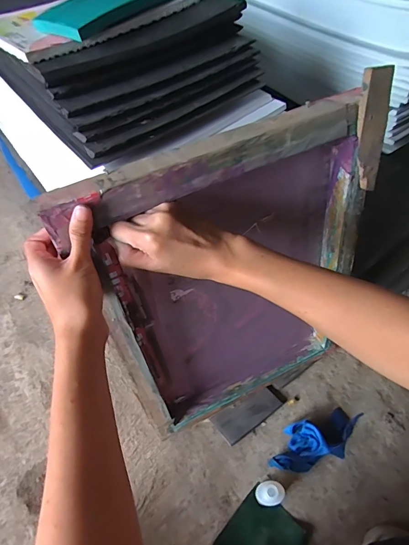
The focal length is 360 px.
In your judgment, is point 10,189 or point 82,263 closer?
point 82,263

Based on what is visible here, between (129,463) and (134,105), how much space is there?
537 mm

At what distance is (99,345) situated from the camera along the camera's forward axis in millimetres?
292

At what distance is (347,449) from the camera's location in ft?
2.00

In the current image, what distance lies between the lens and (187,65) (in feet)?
1.52

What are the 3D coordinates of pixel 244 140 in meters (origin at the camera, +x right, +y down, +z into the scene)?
(0.038, -0.123, 0.337)

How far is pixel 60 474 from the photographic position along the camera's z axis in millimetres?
225

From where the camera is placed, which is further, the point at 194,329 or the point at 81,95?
the point at 194,329

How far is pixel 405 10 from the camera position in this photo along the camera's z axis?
0.61 meters

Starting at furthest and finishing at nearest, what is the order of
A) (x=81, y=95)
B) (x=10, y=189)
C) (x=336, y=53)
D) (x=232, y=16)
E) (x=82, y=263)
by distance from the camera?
(x=10, y=189), (x=336, y=53), (x=232, y=16), (x=81, y=95), (x=82, y=263)

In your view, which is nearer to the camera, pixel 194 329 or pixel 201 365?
pixel 194 329

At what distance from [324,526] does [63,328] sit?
1.730ft

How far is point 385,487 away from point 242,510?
0.24 metres

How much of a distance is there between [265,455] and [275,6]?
89.7 cm

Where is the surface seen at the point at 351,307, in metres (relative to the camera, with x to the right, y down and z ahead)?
(0.116, 0.028, 0.285)

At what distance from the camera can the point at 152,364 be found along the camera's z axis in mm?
522

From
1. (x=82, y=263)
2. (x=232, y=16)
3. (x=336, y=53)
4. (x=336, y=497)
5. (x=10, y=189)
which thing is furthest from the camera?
(x=10, y=189)

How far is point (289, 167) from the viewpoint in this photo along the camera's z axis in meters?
0.42

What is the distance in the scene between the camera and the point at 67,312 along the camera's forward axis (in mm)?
278

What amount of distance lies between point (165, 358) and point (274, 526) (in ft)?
1.00

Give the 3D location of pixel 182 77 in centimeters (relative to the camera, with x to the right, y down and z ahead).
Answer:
(-2.8, -24.9, 46.1)

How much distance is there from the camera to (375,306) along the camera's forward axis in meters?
0.28
